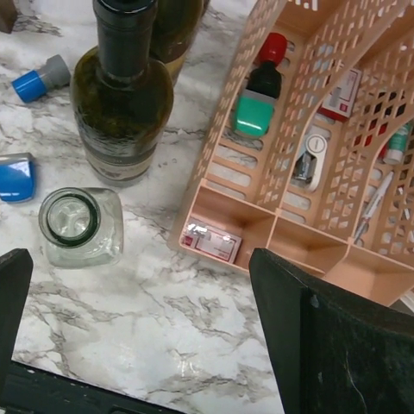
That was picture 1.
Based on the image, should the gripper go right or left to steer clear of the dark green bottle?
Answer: Right
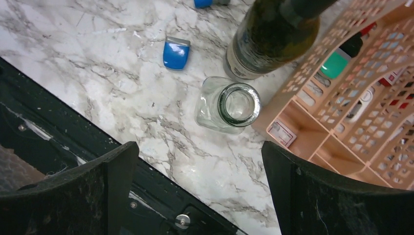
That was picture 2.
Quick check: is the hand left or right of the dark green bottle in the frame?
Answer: Left
